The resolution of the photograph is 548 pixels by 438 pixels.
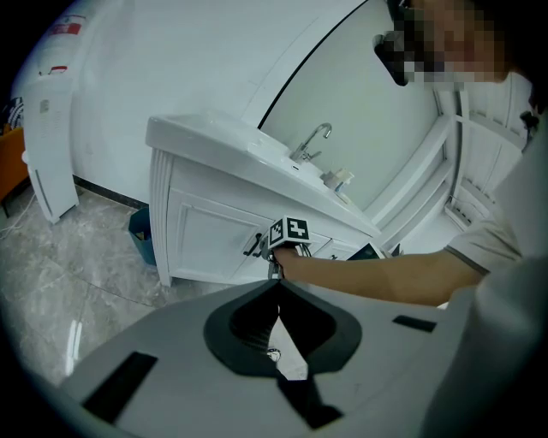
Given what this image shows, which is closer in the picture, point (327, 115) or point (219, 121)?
point (219, 121)

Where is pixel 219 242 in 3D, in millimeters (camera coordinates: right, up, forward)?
(-183, -78, 394)

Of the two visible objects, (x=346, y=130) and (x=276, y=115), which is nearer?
(x=276, y=115)

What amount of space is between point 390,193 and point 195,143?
1.853 m

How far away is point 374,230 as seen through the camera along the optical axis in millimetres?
578

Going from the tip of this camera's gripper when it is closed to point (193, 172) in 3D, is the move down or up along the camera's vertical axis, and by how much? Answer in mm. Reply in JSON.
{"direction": "up", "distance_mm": 148}

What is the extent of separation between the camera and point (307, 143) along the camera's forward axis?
62.6 cm

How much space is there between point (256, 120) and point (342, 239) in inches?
27.78

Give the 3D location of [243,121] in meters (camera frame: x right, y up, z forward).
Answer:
(-0.161, 0.478, 0.541)

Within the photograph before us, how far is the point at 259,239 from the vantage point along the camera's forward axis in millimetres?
411

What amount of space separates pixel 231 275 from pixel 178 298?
1.174ft

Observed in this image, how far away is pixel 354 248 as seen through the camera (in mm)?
629

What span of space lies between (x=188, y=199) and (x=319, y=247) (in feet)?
1.678

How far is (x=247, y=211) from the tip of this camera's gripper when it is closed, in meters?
0.250

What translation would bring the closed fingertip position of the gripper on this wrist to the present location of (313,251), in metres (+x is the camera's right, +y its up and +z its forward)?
(0.159, -0.093, 0.444)

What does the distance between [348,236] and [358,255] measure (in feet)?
1.636

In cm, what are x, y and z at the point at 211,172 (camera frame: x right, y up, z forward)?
(-13.3, 9.4, 23.9)

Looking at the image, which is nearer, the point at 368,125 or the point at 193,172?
the point at 193,172

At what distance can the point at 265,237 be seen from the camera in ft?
1.369

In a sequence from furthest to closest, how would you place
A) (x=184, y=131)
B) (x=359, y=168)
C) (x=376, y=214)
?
(x=376, y=214), (x=359, y=168), (x=184, y=131)

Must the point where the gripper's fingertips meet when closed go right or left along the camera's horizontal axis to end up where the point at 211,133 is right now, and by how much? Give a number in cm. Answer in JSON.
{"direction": "left", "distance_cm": 11.7}

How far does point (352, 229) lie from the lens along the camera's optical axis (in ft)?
1.666

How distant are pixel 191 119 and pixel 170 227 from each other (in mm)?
294

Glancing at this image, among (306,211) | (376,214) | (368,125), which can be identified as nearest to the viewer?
(306,211)

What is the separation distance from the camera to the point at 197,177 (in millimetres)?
239

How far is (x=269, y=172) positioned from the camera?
0.795 ft

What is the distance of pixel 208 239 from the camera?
14.68 inches
